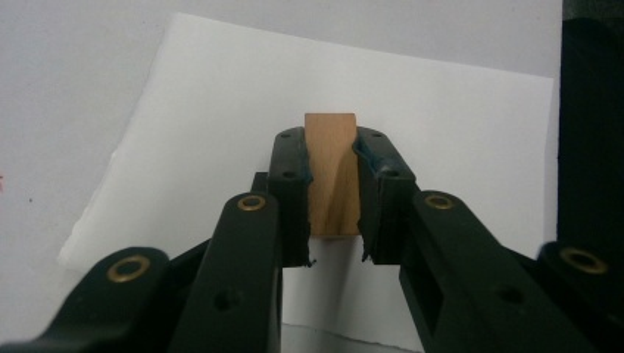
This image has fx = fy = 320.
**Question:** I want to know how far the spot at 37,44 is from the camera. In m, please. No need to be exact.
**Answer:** Maybe 0.12 m.

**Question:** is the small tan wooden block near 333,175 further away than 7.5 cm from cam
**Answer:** Yep

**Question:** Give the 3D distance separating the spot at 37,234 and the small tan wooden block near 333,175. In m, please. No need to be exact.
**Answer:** Estimated: 0.10 m.

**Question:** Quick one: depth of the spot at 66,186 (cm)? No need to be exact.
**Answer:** I'd estimate 11 cm.

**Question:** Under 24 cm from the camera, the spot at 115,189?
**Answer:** Yep

